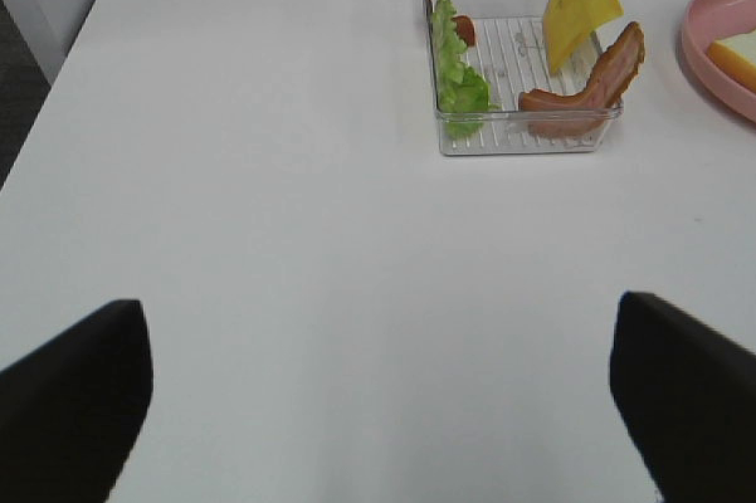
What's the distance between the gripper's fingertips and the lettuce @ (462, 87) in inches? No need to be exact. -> 15 inches
